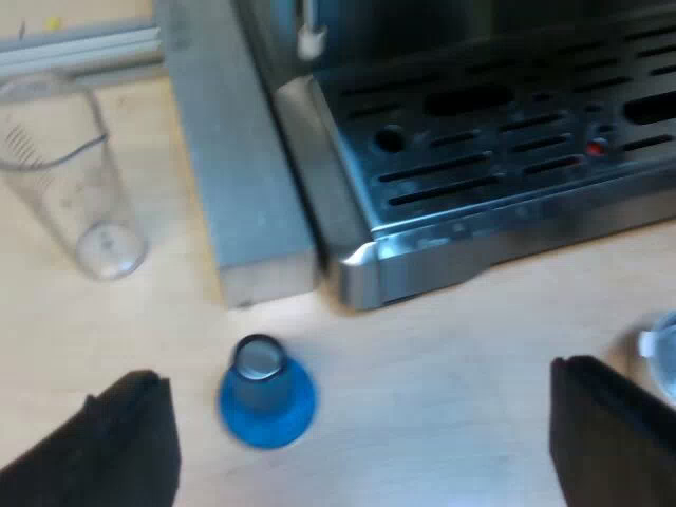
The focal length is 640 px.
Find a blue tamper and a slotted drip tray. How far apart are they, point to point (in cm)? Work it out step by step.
Blue tamper: pixel (266, 396), depth ≈ 28.6 cm
Slotted drip tray: pixel (472, 129), depth ≈ 36.0 cm
Gap across the image ≈ 17.2 cm
Depth gap = 36.0 - 28.6 = 7.4 cm
Straight-line distance = √(gap across the image² + depth gap²) = √(17.2² + 7.4²) = 18.7 cm
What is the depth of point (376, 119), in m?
0.359
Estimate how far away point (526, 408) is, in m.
0.345
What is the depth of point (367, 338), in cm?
35.7
